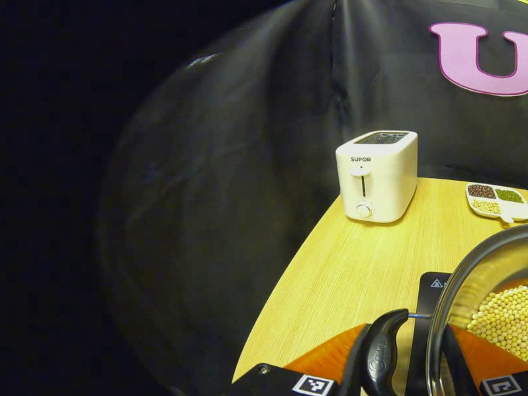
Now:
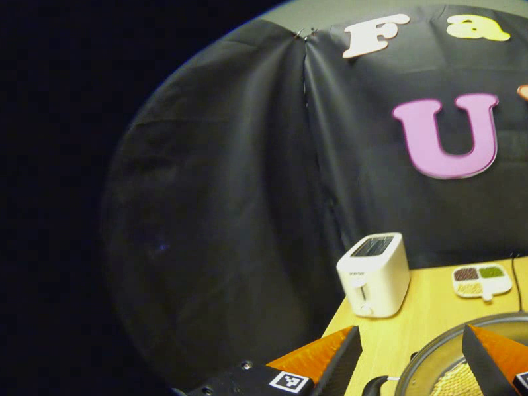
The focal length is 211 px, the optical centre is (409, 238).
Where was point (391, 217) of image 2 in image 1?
[405, 120]
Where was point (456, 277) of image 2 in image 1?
[471, 191]
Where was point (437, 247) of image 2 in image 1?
[451, 159]
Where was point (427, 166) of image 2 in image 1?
[457, 77]
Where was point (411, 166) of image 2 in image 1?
[440, 74]
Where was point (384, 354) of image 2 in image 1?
[379, 273]
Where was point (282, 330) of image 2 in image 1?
[254, 237]
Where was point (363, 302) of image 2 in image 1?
[361, 199]
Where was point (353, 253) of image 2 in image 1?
[358, 141]
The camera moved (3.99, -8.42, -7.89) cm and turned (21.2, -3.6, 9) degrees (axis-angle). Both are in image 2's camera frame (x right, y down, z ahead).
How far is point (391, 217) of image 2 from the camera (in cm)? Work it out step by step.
Same point in image 1: (405, 120)
Lens distortion: too large to triangulate
Estimated depth ≈ 69.5 cm
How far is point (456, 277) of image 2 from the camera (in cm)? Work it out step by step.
Same point in image 1: (471, 191)
Lens distortion: too large to triangulate
Estimated depth ≈ 57.4 cm
